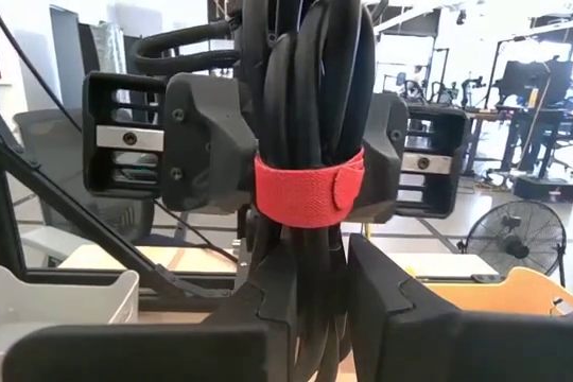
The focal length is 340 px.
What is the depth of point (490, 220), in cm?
192.6
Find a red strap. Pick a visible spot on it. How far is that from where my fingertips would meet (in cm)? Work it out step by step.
Where the fingertips would meet: at (315, 251), depth ≈ 10.9 cm
Red strap: at (305, 196), depth ≈ 8.4 cm
Ahead = object depth - fingertip depth = 8.4 - 10.9 = -2.5 cm
Right of the fingertips ≈ -0.5 cm
Down from the fingertips ≈ -1.8 cm
Distance = √(ahead² + right² + down²) = √((-2.5)² + (-0.5)² + (-1.8)²) = 3.1 cm
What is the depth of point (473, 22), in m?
4.371
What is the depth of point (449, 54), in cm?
443.6
